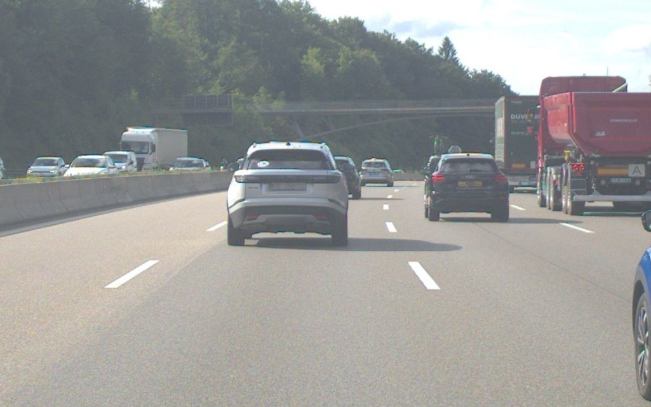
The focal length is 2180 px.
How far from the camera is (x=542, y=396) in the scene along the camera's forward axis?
13.5m

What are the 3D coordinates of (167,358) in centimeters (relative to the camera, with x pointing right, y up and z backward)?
(-114, -112, -1582)

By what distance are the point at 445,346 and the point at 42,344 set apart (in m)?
3.13

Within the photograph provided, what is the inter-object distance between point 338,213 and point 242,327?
1389 centimetres

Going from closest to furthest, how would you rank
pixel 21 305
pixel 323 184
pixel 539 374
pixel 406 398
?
1. pixel 406 398
2. pixel 539 374
3. pixel 21 305
4. pixel 323 184

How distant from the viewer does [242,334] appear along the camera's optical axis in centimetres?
1791

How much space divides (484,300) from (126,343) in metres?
5.79

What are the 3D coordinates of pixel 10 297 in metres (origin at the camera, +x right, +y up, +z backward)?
(-3.20, -0.95, -22.09)

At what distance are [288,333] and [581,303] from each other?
14.8 ft

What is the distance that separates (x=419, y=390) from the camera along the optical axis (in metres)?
13.9

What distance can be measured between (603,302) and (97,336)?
6012 millimetres

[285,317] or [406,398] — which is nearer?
[406,398]

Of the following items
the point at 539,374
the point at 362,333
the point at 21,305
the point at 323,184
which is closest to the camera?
the point at 539,374

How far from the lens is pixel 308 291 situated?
23.2m

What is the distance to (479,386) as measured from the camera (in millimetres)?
14087

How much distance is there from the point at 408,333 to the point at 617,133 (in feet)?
111

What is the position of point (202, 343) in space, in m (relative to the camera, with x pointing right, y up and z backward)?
(-0.96, -1.09, -16.95)

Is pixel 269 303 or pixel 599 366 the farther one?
pixel 269 303

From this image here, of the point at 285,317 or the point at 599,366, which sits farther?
the point at 285,317

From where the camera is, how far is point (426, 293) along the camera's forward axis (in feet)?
75.8

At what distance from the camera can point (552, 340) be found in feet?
56.8

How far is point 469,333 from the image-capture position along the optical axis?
1804cm

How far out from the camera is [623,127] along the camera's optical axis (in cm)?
5122
